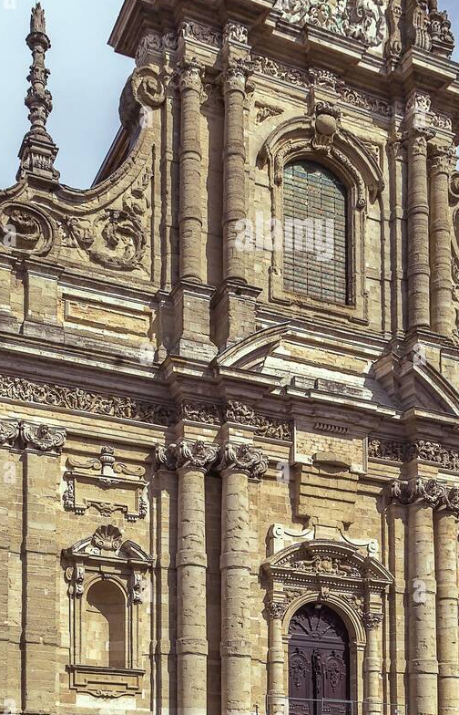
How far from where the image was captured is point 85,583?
24746 millimetres

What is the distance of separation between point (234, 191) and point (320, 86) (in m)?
4.44

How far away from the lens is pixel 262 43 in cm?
2997

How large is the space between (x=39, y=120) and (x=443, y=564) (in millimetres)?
13832

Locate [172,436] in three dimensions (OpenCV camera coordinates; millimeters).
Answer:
(-1226, 1695, 26449)

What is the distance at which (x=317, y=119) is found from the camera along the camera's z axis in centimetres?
3017

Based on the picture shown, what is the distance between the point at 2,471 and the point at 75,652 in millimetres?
3837

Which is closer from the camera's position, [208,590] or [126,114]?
[208,590]

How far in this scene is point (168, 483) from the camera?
26.2 metres

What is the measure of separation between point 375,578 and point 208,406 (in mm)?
5567

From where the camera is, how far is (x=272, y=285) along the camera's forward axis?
28.7 meters

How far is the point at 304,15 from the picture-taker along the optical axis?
30873mm

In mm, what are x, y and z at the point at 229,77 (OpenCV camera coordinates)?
(-18, -6742, 28842)

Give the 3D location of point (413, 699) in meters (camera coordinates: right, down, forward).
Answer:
(4.12, 7.59, 27.41)

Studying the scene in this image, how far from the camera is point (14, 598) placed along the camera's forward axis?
23.8 meters

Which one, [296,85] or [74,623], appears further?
[296,85]

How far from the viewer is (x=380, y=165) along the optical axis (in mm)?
31161

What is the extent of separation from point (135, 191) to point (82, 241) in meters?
2.02

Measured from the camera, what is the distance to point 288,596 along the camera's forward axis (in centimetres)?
2648

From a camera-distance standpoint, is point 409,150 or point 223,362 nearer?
point 223,362

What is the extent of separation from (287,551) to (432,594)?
3977 millimetres
